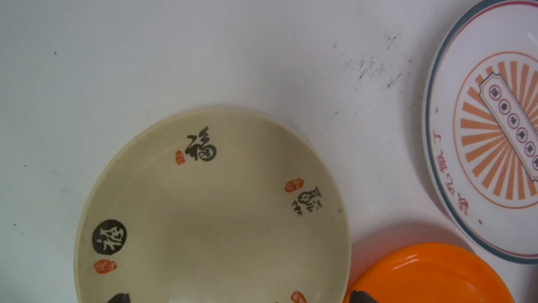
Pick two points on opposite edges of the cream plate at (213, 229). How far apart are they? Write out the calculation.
True size: about 15.5 cm
Edge pixels: (75, 243), (350, 243)
Size in the image = 350 - 75 = 275 px
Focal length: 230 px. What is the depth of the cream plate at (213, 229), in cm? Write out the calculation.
Distance = focal length * true size / size in the image = 230 * 15.5 / 275 = 13.0 cm
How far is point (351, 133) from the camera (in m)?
0.15
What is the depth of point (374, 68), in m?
0.16
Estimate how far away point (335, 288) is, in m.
0.14
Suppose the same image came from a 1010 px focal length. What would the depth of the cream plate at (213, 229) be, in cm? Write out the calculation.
Distance = focal length * true size / size in the image = 1010 * 15.5 / 275 = 56.9 cm
